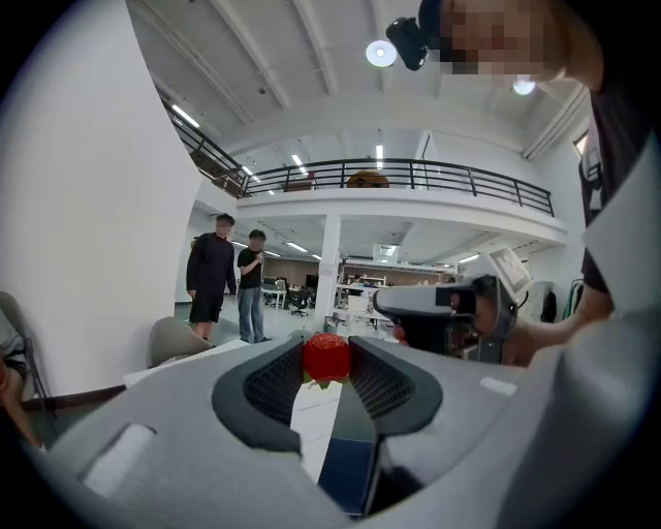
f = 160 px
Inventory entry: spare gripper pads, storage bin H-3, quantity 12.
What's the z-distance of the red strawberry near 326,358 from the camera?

It's about 0.10 m away.

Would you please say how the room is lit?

Brightly, by ceiling lights

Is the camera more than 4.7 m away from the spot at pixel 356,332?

No.

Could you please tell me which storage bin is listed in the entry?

Bin H-3

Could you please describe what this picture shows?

A gripper holds a red strawberry between its dark jaws in a large white indoor space, with people standing nearby and a railed upper level in the background.

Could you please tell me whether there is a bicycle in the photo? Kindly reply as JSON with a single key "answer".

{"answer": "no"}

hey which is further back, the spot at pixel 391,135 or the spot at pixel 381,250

The spot at pixel 391,135 is further away.

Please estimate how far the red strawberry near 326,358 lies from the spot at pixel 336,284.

Around 2.43 m, point to point.

